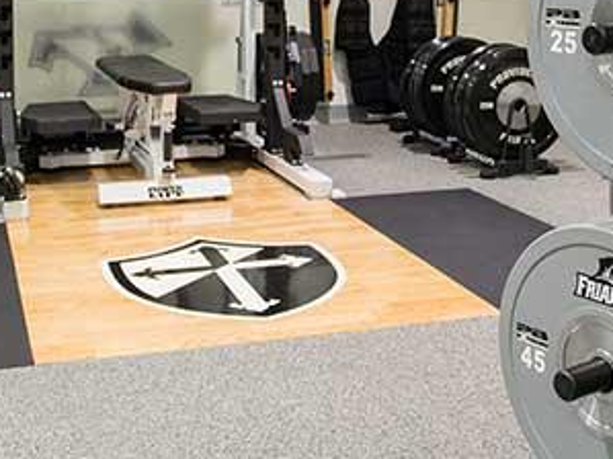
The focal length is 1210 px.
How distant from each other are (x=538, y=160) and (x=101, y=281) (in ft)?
8.24

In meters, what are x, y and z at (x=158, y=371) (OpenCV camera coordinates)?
(-0.37, 0.36, 3.04)

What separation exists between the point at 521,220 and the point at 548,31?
2833mm

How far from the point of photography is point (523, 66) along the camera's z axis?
215 inches

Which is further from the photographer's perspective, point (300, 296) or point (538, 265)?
point (300, 296)

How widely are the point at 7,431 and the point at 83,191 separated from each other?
275cm

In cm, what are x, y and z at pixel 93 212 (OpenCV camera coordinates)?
(-87, -7, 493)

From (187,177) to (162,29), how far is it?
4.17 feet

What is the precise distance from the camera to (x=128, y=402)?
283 centimetres

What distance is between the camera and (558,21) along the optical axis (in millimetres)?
1905

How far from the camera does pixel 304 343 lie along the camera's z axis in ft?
10.7

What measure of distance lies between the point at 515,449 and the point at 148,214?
2.64 meters

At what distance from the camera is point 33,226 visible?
470 cm

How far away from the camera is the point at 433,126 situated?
606cm

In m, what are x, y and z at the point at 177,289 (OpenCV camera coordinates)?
(-0.40, 0.19, 3.79)

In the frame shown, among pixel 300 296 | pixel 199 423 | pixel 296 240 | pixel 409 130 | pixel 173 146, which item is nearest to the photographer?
pixel 199 423

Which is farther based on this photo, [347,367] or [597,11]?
[347,367]

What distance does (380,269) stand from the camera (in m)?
4.01

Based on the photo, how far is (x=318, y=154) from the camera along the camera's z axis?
6.22 m

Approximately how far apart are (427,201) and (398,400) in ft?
7.61

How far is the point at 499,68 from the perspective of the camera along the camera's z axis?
544 centimetres

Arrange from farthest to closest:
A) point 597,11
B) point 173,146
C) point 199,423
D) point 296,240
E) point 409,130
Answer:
1. point 409,130
2. point 173,146
3. point 296,240
4. point 199,423
5. point 597,11

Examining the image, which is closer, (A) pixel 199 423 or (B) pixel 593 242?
(B) pixel 593 242
